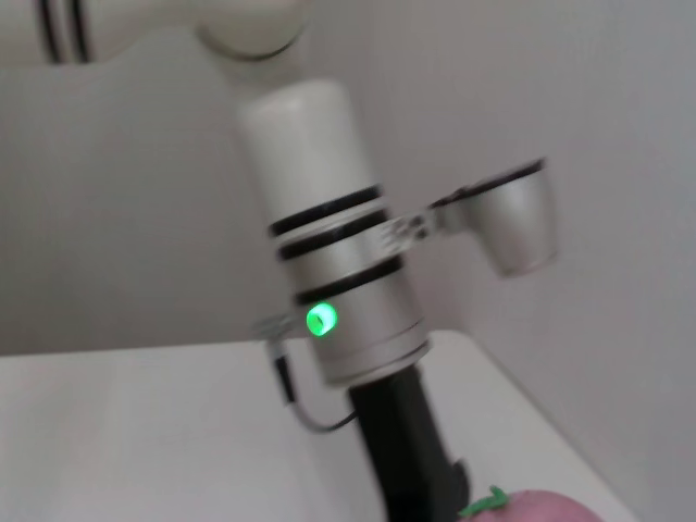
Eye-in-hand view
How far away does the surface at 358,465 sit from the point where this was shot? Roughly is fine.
roughly 0.61 metres
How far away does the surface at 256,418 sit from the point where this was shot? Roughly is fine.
roughly 0.67 metres
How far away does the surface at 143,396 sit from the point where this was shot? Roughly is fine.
roughly 0.68 metres
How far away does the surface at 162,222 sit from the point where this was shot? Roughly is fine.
roughly 1.10 metres
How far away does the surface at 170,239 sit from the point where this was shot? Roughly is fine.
roughly 1.12 metres
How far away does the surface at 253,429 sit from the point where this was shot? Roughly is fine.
roughly 0.65 metres
